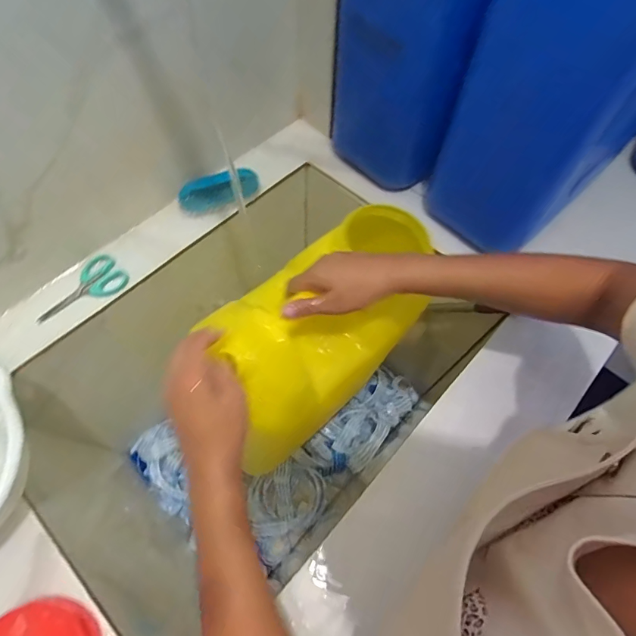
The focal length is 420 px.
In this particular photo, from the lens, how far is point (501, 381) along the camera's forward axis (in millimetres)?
531

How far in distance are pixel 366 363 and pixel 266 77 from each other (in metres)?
0.49

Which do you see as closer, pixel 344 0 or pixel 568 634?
pixel 568 634

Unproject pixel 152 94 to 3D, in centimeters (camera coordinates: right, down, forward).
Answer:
(-20.7, -28.0, 53.1)

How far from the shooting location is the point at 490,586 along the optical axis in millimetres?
258

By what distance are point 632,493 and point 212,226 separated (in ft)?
1.92

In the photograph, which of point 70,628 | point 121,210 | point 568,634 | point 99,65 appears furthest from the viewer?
point 121,210

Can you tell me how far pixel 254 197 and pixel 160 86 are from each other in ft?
0.63

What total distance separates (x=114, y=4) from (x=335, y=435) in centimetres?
75.4

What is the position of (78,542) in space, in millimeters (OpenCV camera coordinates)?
(-274, 257, 485)

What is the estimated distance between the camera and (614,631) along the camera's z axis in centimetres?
18.2

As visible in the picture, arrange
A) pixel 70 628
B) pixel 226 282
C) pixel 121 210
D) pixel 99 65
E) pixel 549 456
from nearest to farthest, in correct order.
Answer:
pixel 549 456 < pixel 70 628 < pixel 99 65 < pixel 121 210 < pixel 226 282

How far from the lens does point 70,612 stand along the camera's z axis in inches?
16.08

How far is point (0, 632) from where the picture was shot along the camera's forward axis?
38.3cm

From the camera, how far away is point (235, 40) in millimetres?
650

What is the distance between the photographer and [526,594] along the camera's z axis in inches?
9.02

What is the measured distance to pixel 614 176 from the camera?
2.190 ft

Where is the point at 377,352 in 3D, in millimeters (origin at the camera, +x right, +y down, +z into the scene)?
(74, 43, 530)

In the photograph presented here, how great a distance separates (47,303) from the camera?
56.7cm

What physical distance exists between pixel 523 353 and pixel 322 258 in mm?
297

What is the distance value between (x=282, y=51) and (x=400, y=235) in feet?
1.13

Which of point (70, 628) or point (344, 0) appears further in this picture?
point (344, 0)
